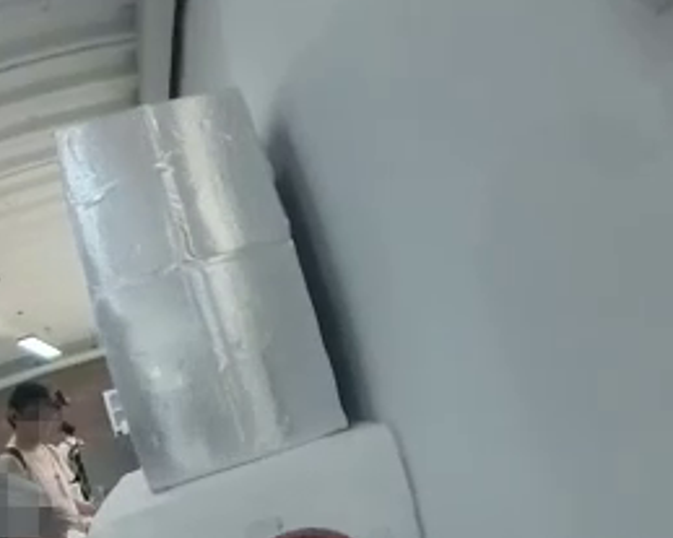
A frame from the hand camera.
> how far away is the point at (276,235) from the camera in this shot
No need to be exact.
about 0.70 metres
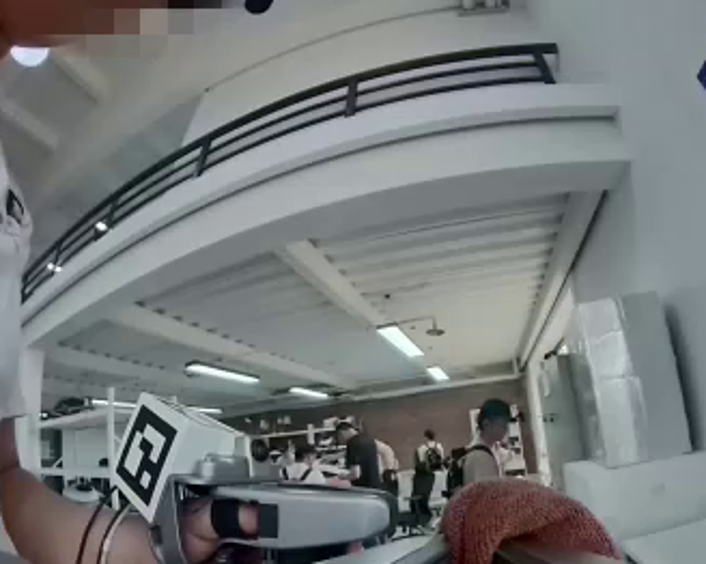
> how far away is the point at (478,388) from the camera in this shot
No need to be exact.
about 4.24 metres
